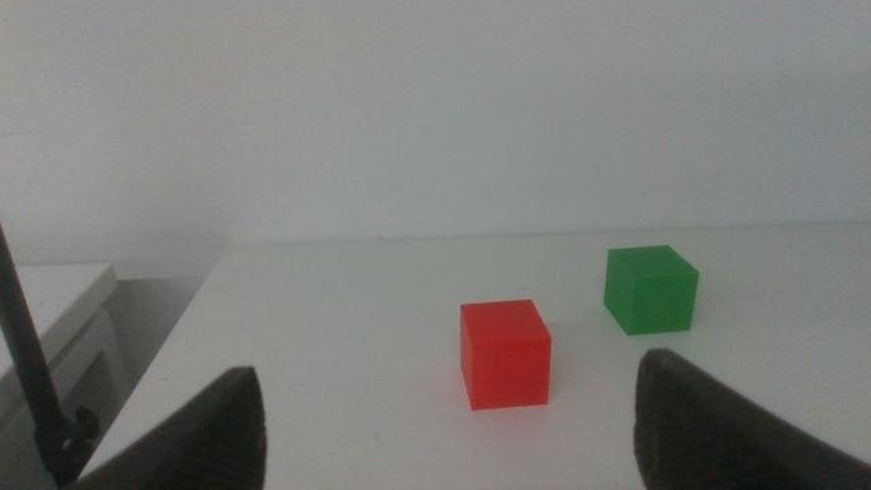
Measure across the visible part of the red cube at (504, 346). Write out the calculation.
Actual size ≈ 6.8 cm
Opposite edges: (501, 301), (510, 405)
Size in the image = √((510 - 501)² + (405 - 301)²) = 104 px
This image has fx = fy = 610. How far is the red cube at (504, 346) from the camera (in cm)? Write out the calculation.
Depth = focal length × actual size / size in the image = 610 × 6.8 / 104 = 39.9 cm
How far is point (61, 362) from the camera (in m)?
0.540
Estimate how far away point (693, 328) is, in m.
0.485
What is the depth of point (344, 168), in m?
0.629
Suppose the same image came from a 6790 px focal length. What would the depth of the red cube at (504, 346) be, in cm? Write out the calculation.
Depth = focal length × actual size / size in the image = 6790 × 6.8 / 104 = 444.0 cm
